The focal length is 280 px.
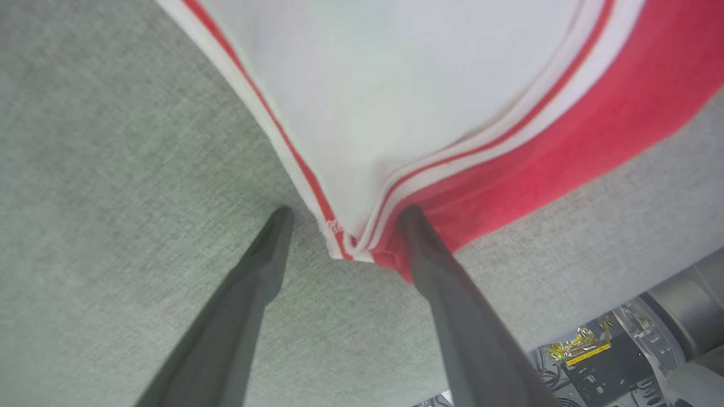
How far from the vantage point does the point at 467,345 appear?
0.195 feet

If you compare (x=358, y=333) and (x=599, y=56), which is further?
(x=358, y=333)

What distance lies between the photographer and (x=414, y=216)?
0.302 feet

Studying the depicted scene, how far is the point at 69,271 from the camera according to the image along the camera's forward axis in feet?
0.34

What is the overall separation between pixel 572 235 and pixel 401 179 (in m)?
0.07

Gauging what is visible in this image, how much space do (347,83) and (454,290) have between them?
0.06 meters

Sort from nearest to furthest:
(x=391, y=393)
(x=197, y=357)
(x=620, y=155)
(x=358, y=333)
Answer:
(x=197, y=357), (x=620, y=155), (x=358, y=333), (x=391, y=393)

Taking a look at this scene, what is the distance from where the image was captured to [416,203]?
9.6cm

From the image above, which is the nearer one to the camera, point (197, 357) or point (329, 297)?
point (197, 357)

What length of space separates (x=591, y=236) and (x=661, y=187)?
0.097 ft

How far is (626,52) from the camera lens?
7.5 cm

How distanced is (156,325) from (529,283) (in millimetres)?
164

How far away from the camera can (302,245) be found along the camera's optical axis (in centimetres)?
10.0

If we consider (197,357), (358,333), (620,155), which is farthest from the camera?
(358,333)

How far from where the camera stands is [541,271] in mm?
117

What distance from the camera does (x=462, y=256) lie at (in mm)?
110

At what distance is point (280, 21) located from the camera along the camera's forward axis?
6.5 centimetres

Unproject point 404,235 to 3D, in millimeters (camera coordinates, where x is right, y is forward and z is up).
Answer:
(15, 92, -13)

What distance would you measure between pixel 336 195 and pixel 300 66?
0.04 metres

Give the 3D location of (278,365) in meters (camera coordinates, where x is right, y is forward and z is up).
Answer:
(-0.041, 0.135, -0.084)

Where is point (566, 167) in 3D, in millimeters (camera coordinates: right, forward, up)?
(69, 92, 10)

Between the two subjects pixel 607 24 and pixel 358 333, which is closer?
pixel 607 24

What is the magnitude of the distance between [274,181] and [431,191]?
5.2 cm
